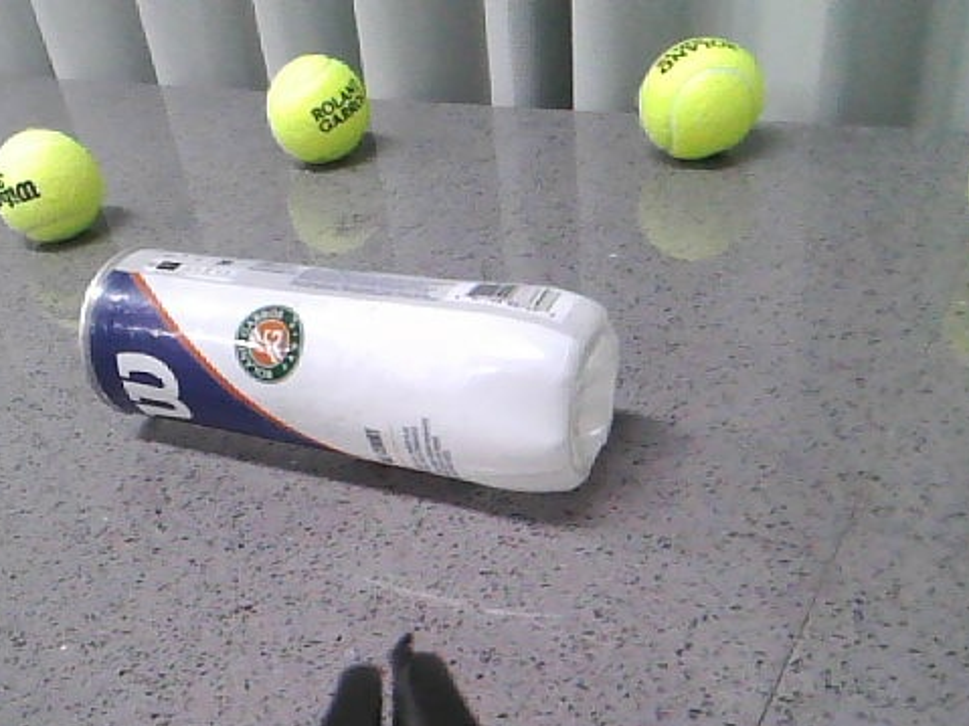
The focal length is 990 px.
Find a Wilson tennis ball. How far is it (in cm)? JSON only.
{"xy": [316, 102], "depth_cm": 63.5}
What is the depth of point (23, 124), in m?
0.849
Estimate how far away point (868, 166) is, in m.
0.547
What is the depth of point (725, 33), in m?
0.629
